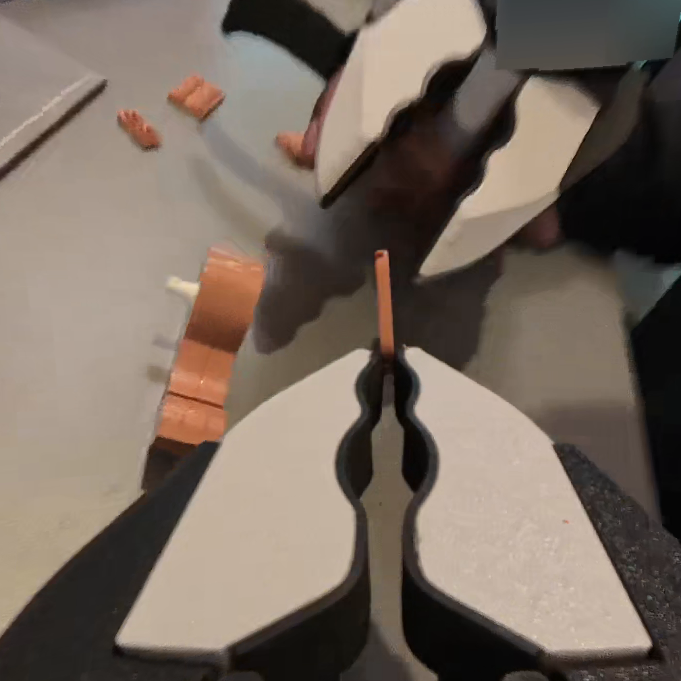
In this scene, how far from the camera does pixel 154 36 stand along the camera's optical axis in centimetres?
28.1

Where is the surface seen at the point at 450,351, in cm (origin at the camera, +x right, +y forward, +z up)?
(5.2, 24.5, -0.7)

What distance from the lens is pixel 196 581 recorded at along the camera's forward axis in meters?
0.069

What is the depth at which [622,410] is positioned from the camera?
279 mm

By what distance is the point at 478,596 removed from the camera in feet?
0.209

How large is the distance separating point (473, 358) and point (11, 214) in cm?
18.3

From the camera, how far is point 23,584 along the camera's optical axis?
0.419ft

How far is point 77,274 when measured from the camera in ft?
0.606

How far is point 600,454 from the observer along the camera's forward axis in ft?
0.818

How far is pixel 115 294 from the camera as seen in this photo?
18.6cm

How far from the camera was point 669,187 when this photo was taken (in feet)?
1.120

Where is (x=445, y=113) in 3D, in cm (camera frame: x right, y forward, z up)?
(4.3, 22.0, 8.6)

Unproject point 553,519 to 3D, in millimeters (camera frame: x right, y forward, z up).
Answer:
(32, 75, -27)
